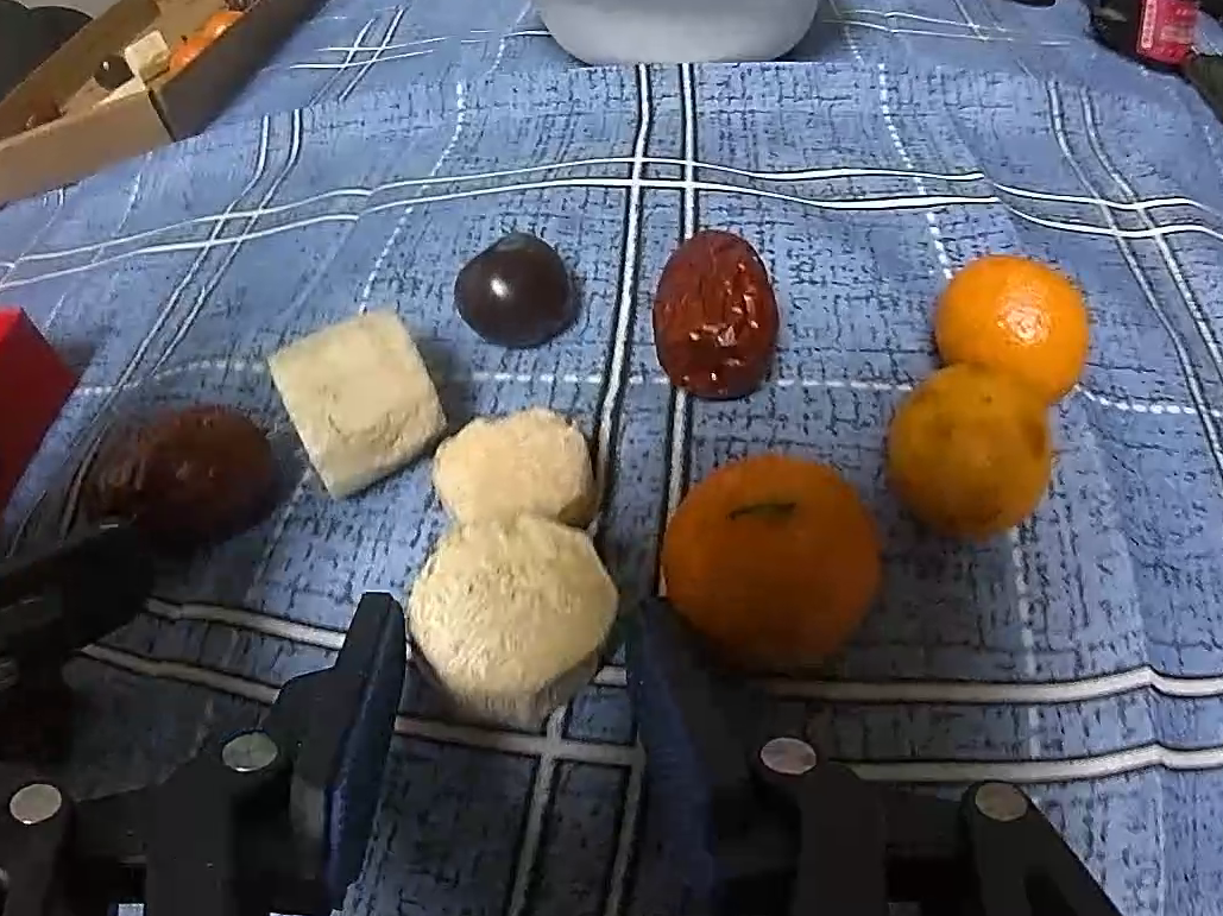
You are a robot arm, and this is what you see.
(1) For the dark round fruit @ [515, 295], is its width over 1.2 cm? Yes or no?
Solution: Yes
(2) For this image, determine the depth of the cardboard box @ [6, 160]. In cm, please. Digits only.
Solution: 32.4
